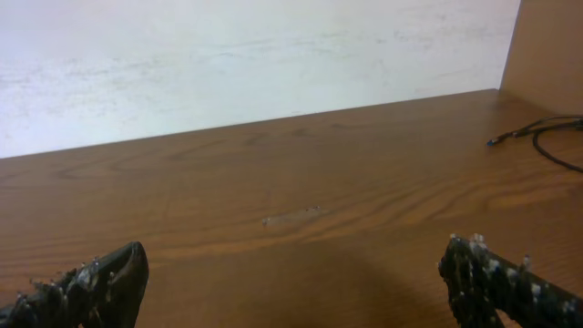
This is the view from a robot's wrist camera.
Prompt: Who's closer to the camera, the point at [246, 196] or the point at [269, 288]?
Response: The point at [269, 288]

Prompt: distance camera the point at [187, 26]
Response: About 519 mm

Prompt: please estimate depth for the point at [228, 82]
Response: About 574 mm

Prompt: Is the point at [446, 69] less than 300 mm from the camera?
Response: Nope

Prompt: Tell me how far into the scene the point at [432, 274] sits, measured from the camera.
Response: About 273 mm

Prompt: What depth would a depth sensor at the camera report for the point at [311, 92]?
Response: About 605 mm

